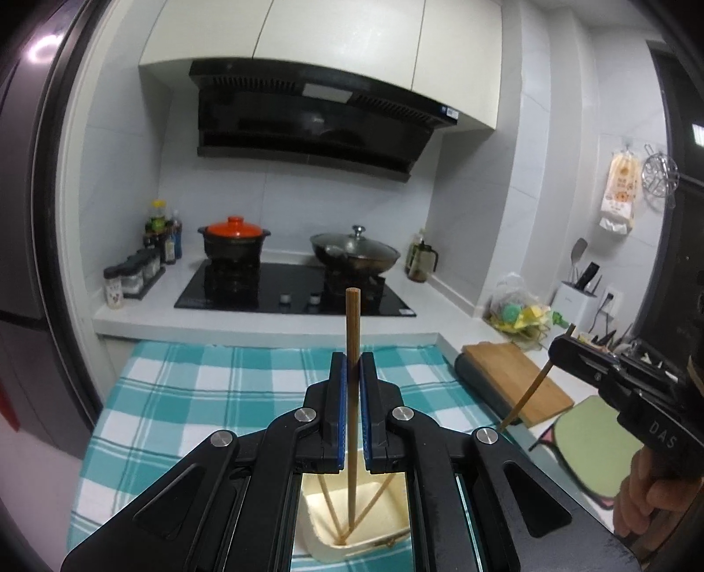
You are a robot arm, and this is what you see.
1. depth check: the cream box located at column 381, row 522 beyond the checked cloth located at column 198, row 396? Return a boolean.
False
2. is the point at column 194, row 413 nearer to camera compared to the point at column 233, row 198
Return a boolean.
True
3. Does the point at column 378, row 115 appear deeper in the image than the point at column 467, row 155? Return a boolean.
False
4. Is the point at column 153, row 416 at a shallower depth than the point at column 535, row 102? Return a boolean.
True
5. Find the depth of the point at column 352, row 156.
38.2 inches
